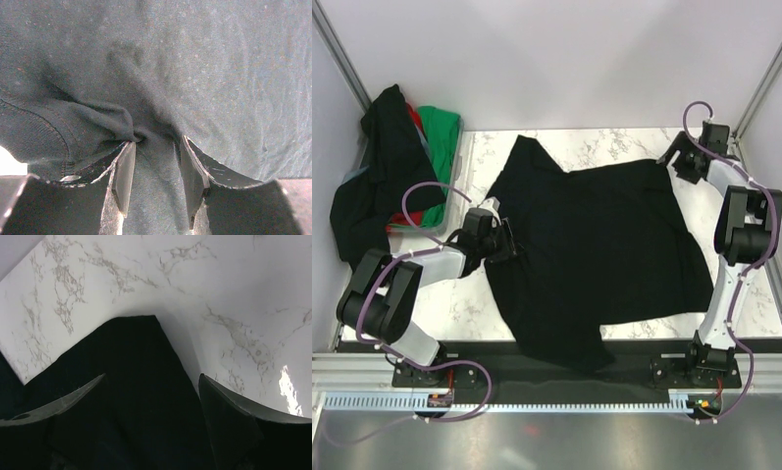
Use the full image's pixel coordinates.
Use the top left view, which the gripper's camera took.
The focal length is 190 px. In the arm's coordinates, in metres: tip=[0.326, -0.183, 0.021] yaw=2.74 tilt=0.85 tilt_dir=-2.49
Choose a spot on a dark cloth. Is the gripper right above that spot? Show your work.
Dark cloth: at (205, 64)
Going straight down, the gripper lands at: (151, 139)
Error right in the image ≈ 0.054 m
Error up in the image ≈ 0.063 m
Image right, in the arm's axes = (cos(yaw), sin(yaw)) = (cos(2.74), sin(2.74)) = (-0.920, 0.391)
Image up, in the arm's axes = (-sin(yaw), cos(yaw)) = (-0.391, -0.920)
Move = error right · image right + error up · image up = 0.054 · (-0.920, 0.391) + 0.063 · (-0.391, -0.920) = (-0.074, -0.037) m
New position = tip + move = (0.326, -0.183) + (-0.074, -0.037) = (0.252, -0.220) m
Distance to move = √((-0.074)² + (-0.037)²) = 0.083 m
Lined up (within 0.02 m)? 0.083 ≥ 0.02, so no
